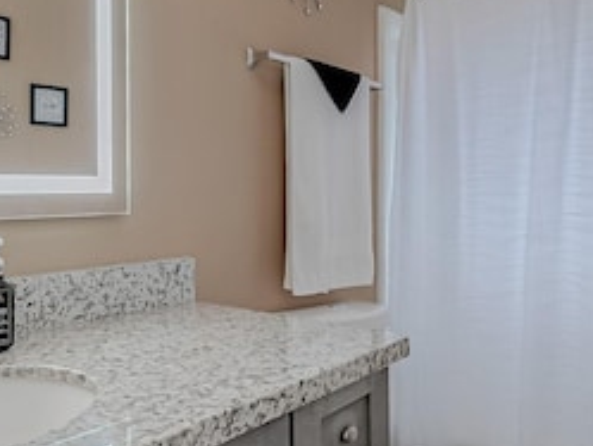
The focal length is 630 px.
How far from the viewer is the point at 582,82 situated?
1943 mm

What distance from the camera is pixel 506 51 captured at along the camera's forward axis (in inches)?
81.7

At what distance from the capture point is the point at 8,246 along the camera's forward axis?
114 cm

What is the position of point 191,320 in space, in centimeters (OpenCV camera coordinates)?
(-22, 20, 127)

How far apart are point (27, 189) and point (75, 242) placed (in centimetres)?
15

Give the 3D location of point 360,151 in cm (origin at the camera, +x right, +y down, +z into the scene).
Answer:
(20, -23, 206)

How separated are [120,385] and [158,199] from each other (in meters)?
0.67

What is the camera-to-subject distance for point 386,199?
7.72 ft

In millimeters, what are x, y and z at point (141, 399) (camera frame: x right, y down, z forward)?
(-197, 221, 784)

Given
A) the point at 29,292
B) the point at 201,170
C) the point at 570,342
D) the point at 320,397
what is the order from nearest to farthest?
the point at 320,397 < the point at 29,292 < the point at 201,170 < the point at 570,342

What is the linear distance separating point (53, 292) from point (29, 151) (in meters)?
0.27

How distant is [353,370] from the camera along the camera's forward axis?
3.21ft

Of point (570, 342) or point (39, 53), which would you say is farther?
point (570, 342)

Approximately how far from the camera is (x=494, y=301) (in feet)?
6.94

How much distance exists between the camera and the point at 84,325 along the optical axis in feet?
3.94

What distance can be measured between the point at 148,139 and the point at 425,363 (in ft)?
4.35

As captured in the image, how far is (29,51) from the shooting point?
3.86ft

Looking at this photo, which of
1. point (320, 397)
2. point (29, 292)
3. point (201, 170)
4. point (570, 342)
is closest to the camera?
point (320, 397)

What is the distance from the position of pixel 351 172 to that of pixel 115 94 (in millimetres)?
906

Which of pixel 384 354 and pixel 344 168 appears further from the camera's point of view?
pixel 344 168

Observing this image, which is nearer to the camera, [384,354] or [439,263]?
[384,354]

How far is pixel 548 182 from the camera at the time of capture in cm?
200

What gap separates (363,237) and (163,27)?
98cm
